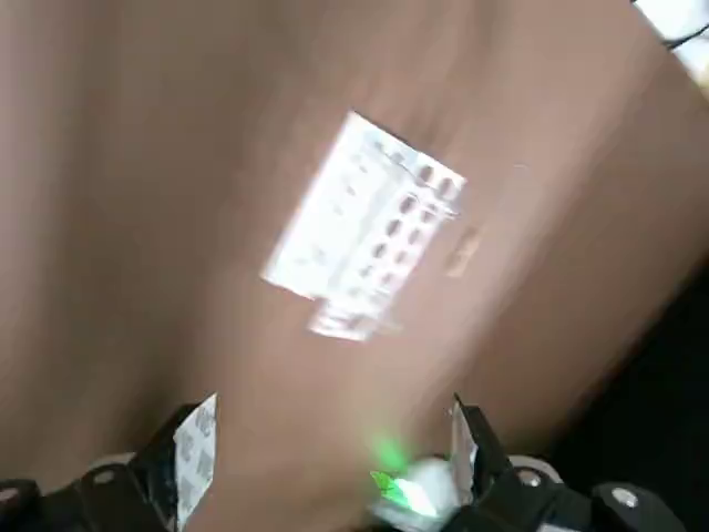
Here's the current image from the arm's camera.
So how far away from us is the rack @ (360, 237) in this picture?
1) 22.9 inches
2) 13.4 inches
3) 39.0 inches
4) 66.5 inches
1) 22.9 inches

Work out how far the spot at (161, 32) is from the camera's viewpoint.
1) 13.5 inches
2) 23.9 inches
1) 13.5 inches

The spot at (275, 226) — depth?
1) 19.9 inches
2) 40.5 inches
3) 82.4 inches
1) 19.9 inches

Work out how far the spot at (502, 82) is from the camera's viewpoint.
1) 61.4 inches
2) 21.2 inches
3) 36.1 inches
2) 21.2 inches

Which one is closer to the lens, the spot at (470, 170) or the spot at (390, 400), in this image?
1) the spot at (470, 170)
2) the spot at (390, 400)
1) the spot at (470, 170)

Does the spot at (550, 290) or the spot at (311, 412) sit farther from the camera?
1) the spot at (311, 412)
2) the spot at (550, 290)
2) the spot at (550, 290)

